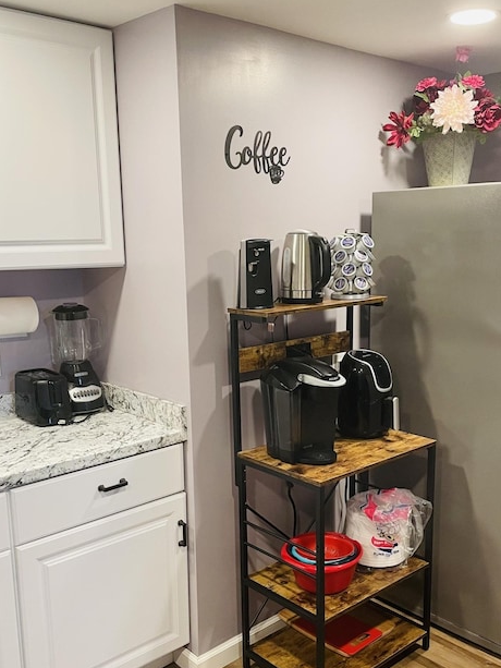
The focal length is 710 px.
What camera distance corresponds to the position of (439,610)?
105 inches

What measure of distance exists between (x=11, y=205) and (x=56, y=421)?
707 mm

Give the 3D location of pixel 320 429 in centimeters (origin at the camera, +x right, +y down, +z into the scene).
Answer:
(22, 30, 222)

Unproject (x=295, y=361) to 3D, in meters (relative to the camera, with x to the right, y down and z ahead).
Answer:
(0.15, 0.09, 2.28)

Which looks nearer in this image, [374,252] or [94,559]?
[94,559]

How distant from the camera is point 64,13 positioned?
2253mm

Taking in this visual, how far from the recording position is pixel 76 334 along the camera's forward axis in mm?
2677

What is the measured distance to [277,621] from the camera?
2644 mm

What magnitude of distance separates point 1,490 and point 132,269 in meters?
0.88

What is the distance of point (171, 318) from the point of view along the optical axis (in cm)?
232

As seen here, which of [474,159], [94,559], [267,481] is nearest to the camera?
[94,559]

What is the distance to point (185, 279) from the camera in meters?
2.24

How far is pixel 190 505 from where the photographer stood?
7.77 ft

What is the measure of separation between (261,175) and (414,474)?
49.3 inches

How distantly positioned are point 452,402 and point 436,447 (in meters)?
0.18

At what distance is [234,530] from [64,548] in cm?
63

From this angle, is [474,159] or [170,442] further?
[474,159]

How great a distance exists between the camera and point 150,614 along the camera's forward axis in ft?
7.52

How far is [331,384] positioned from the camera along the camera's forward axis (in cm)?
218

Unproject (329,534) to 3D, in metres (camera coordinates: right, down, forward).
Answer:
(0.28, 0.71, 2.46)

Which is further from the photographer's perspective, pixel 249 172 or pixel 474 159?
pixel 474 159

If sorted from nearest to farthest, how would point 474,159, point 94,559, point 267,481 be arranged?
point 94,559 → point 267,481 → point 474,159

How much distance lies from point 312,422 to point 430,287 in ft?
2.45
